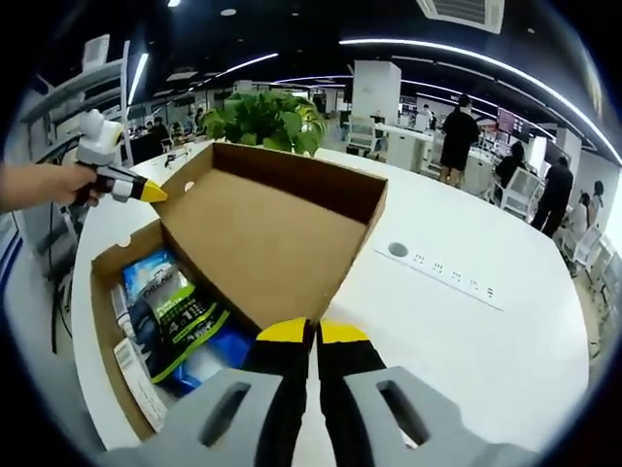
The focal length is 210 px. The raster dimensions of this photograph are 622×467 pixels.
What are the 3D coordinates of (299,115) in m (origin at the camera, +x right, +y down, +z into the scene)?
(-0.030, -0.295, 0.468)

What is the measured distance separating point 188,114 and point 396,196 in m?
6.684

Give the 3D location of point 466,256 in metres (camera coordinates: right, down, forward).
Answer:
(0.336, 0.057, 0.348)

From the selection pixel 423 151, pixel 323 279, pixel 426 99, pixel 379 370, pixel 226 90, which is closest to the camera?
pixel 379 370

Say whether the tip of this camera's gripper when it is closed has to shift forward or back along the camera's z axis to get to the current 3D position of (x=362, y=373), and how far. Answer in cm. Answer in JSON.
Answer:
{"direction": "back", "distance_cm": 6.9}

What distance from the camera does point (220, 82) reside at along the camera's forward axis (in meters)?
4.791

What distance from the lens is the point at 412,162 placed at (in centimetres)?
264.2

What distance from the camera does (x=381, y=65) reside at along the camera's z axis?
149.10 inches

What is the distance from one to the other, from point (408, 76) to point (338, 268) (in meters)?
6.777

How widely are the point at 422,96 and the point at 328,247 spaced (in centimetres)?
696.2

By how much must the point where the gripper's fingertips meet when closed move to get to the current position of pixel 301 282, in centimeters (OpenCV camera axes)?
(-2.0, -1.1, 4.1)

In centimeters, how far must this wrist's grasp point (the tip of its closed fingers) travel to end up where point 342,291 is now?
16.6

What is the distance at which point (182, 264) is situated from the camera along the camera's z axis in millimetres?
251

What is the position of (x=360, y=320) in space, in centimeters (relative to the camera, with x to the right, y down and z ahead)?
(6.4, 11.9, 24.6)

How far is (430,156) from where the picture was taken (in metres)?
2.414

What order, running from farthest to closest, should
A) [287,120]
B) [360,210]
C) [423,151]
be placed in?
[423,151] > [287,120] > [360,210]

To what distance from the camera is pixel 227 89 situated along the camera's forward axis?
5.056m

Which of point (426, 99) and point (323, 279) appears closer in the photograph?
point (323, 279)

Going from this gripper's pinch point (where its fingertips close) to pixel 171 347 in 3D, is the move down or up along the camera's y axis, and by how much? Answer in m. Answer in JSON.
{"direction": "down", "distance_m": 0.060}

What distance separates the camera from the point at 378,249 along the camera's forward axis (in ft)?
1.206

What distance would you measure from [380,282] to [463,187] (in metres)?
2.730

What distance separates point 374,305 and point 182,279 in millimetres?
266

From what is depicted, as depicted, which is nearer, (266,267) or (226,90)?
(266,267)

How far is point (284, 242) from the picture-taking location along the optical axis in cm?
19.4

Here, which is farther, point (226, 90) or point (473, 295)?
point (226, 90)

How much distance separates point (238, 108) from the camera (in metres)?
0.421

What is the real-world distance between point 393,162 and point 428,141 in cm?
64.8
